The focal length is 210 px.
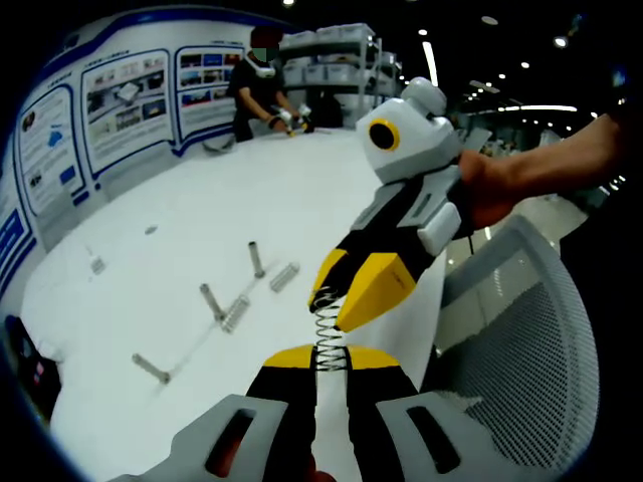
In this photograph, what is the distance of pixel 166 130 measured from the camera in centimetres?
141.5

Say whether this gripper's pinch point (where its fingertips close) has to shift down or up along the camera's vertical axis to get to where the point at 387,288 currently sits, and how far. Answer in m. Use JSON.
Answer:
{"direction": "up", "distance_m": 0.036}

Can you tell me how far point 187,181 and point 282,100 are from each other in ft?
3.537

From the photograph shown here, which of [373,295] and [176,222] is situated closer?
[373,295]

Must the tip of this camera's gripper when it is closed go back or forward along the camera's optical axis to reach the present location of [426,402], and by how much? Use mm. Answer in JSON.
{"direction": "back", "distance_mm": 67}

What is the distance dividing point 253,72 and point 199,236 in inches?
51.76

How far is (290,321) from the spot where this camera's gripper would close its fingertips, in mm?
138

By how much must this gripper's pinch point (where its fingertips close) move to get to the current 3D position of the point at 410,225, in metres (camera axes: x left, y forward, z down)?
(-0.046, 0.001, -0.071)

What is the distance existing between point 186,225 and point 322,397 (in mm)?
433

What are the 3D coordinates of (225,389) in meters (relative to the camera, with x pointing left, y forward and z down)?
(0.103, 0.167, 0.149)

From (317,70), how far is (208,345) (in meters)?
2.780

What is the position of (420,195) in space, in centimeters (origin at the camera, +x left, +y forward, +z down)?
(-6.7, 13.6, -3.6)

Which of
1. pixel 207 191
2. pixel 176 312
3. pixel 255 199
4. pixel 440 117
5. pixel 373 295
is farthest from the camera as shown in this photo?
pixel 207 191

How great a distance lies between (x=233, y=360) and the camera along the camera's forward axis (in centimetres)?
19.5

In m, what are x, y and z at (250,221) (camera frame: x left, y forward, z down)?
(0.152, 0.415, -0.051)

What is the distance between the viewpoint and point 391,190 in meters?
0.169

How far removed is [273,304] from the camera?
26.1 cm

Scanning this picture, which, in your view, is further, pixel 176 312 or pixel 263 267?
pixel 263 267

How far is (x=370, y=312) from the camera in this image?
109mm

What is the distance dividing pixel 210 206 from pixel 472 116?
6812mm

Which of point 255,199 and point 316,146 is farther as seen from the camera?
point 316,146

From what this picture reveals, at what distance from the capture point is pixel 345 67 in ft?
5.726

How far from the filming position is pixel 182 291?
0.264m

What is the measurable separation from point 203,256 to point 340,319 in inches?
12.25

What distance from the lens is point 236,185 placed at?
57.3cm

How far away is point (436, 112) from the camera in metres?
0.125

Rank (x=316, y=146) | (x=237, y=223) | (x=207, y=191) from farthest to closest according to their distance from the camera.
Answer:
(x=316, y=146) → (x=207, y=191) → (x=237, y=223)
